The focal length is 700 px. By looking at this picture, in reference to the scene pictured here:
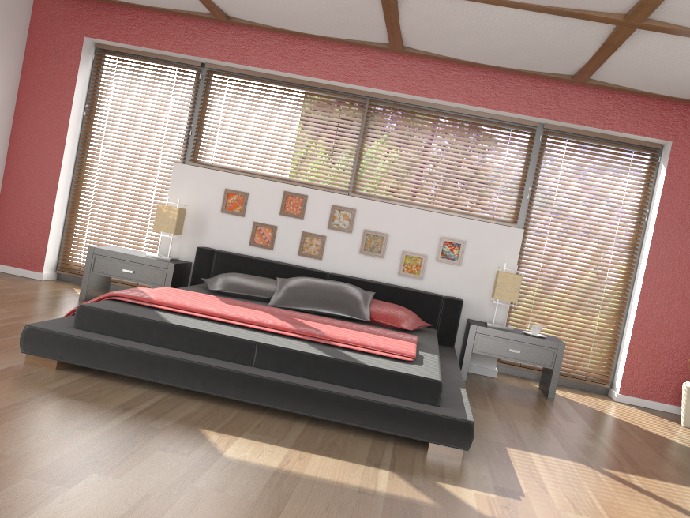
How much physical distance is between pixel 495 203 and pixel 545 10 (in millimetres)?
2128

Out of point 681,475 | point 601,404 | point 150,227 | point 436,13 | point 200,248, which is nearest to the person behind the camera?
point 681,475

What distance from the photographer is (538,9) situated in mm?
3958

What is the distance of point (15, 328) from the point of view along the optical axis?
4108 mm

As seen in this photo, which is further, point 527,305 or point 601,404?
point 527,305

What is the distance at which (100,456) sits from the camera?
2425 millimetres

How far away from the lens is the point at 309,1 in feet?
14.9

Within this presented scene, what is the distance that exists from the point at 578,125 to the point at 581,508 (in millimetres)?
3539

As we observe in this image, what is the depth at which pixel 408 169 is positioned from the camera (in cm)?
593

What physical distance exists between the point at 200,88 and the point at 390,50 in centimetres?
174

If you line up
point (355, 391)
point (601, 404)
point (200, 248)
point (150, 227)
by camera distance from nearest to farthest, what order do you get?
1. point (355, 391)
2. point (601, 404)
3. point (200, 248)
4. point (150, 227)

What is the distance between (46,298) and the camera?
5.24 m

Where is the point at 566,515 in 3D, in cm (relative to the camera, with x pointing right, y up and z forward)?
(86, -100, 270)

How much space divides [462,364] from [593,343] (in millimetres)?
1360

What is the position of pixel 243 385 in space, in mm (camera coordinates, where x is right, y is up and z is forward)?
(-470, -588, 3258)

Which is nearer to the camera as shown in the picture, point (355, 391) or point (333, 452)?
point (333, 452)

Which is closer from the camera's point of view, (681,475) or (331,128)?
(681,475)

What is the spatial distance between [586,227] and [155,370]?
383 centimetres

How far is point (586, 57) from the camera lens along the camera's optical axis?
15.2 feet

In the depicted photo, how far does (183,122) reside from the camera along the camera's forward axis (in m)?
6.15

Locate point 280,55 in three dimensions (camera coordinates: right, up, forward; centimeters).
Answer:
(-53, 168, 580)

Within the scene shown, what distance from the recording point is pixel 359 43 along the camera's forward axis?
5.42 metres

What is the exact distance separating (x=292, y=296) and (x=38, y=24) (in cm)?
338
